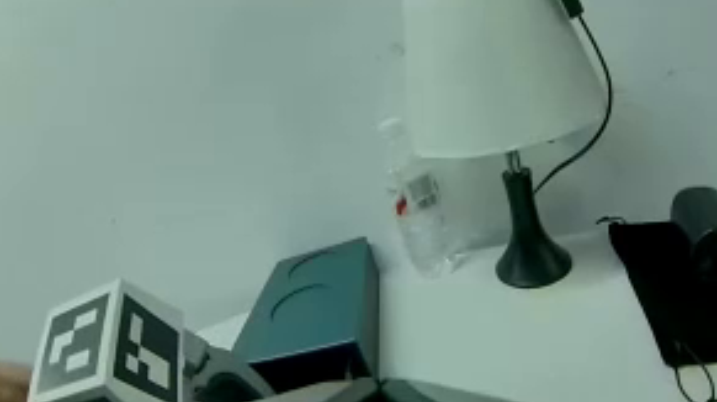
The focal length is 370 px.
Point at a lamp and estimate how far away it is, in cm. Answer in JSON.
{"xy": [494, 53], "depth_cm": 30.1}
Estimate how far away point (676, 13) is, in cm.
43.4
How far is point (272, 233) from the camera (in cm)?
57.2
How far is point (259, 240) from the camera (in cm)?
57.7
